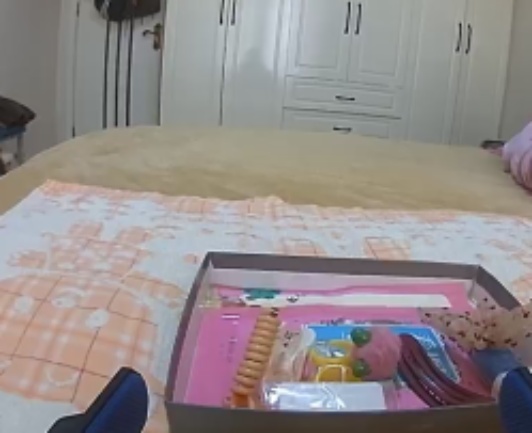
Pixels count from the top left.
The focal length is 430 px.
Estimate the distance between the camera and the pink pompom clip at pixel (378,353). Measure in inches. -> 11.2 inches
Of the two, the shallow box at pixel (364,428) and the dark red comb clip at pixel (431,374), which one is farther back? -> the dark red comb clip
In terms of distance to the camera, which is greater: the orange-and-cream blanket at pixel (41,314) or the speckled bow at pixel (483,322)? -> the orange-and-cream blanket
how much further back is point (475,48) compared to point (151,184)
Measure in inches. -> 70.5 inches
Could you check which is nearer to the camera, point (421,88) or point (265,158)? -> point (265,158)
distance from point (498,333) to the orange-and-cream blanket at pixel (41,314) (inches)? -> 15.7 inches
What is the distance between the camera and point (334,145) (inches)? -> 57.8 inches
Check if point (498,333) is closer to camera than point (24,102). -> yes
